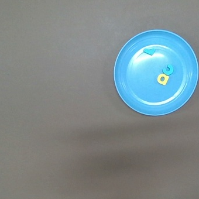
Edge to edge, the blue plate at (138, 88) spans eight inches.
